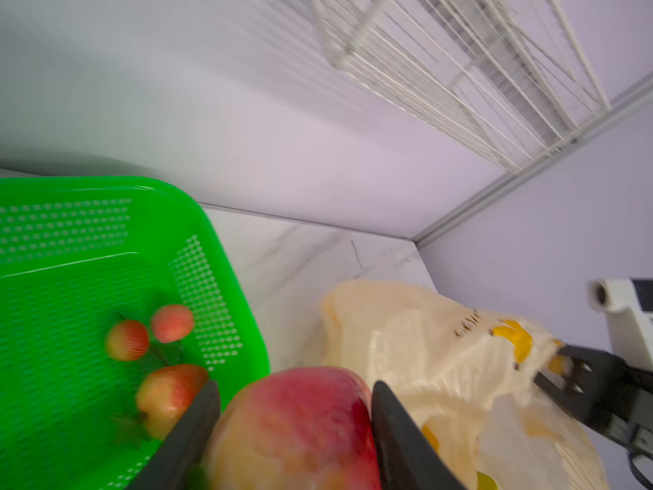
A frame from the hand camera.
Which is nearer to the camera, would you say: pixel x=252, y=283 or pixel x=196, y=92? Pixel x=196, y=92.
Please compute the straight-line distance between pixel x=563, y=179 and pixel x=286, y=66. 0.655 metres.
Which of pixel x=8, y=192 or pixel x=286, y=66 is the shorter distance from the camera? Pixel x=8, y=192.
